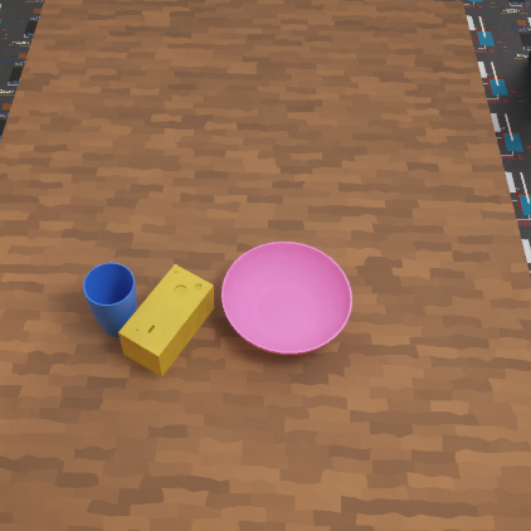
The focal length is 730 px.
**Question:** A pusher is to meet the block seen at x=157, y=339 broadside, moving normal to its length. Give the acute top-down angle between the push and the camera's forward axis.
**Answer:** 59 deg

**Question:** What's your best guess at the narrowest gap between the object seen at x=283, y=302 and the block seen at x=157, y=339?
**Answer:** 12 millimetres

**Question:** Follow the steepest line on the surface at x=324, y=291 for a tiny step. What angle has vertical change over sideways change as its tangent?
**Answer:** 37 deg

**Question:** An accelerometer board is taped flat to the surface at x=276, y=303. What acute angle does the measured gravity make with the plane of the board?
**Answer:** 90 deg

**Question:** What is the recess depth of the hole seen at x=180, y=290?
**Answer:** 5 millimetres

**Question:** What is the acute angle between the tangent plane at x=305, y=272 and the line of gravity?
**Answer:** 50 deg

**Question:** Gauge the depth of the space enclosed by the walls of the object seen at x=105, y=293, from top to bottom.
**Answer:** 104 millimetres

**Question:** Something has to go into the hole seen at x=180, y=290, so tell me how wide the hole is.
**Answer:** 19 millimetres

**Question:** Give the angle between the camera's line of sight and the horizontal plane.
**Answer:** 56 deg

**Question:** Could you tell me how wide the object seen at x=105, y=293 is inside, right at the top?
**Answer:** 69 millimetres

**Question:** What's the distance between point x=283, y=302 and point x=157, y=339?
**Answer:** 220 millimetres

